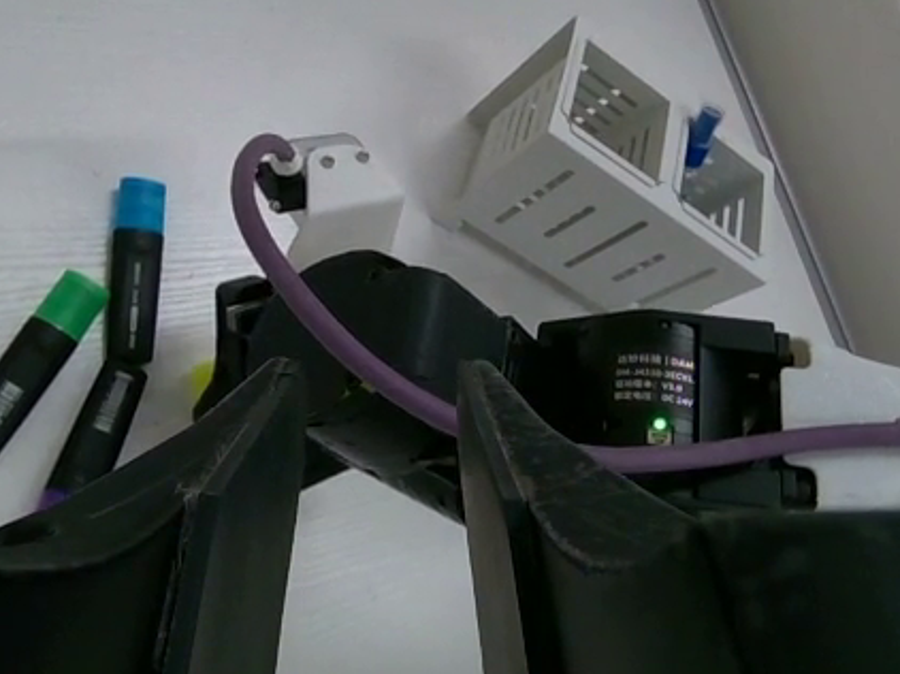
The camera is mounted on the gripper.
The side of the gripper that the marker seen at (43, 346) is on is the left.
The remaining forward travel before the fingers are even with the marker seen at (43, 346) is 15.2 cm.
